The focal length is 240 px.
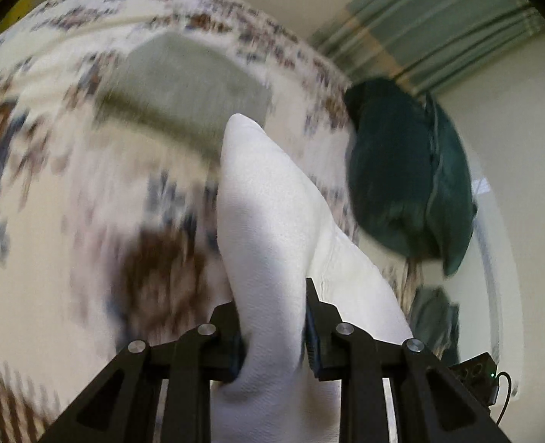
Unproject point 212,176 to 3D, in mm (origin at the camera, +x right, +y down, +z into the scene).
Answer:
(-106, -80, 402)

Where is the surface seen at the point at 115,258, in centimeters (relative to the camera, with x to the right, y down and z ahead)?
(-20.9, 4.9, 25.9)

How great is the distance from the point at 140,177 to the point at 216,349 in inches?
12.72

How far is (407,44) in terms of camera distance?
99.0 centimetres

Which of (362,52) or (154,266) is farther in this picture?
(362,52)

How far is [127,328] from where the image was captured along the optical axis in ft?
0.782

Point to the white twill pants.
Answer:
[272, 230]

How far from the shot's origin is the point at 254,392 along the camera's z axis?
0.247ft

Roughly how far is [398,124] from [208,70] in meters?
0.599

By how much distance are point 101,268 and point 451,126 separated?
1.156m

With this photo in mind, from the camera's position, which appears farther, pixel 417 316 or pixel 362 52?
pixel 362 52

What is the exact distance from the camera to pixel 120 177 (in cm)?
29.4

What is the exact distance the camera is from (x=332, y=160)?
68.8 cm

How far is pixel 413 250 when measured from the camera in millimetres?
732

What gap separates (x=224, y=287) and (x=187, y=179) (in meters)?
0.186

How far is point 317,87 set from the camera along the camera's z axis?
84.7cm

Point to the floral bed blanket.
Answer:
(62, 192)

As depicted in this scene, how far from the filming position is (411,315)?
73.6 cm
